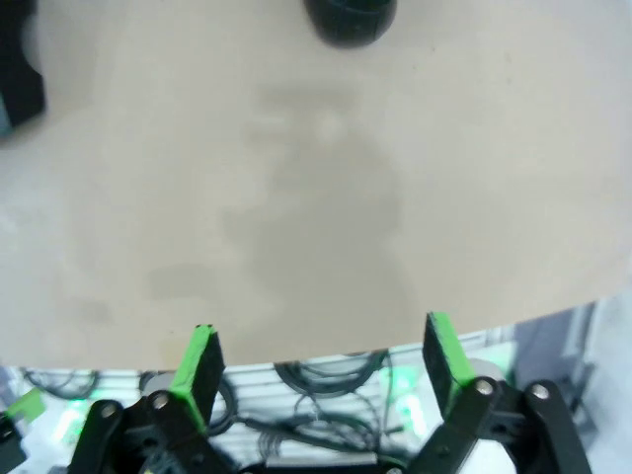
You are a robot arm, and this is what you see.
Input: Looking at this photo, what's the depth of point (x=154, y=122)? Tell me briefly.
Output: About 29 centimeters.
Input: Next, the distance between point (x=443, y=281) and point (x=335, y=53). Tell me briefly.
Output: Just about 24 centimeters.
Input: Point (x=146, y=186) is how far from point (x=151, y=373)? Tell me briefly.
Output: Approximately 37 centimeters.
